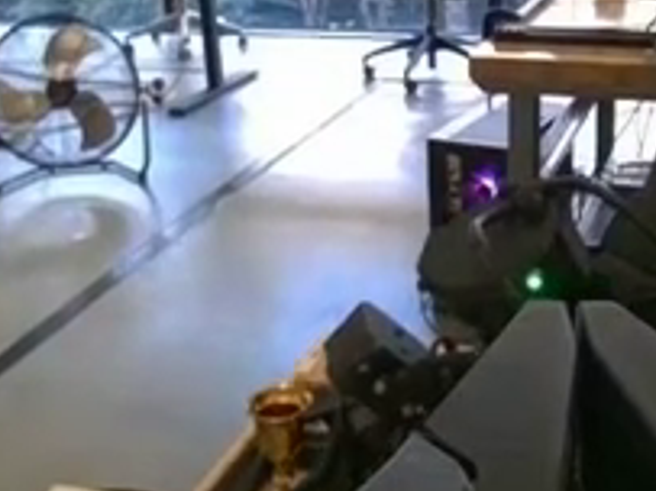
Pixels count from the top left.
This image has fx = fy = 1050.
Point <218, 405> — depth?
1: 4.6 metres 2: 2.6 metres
2
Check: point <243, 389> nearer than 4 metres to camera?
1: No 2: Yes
2
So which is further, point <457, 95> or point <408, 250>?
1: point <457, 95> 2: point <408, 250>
1
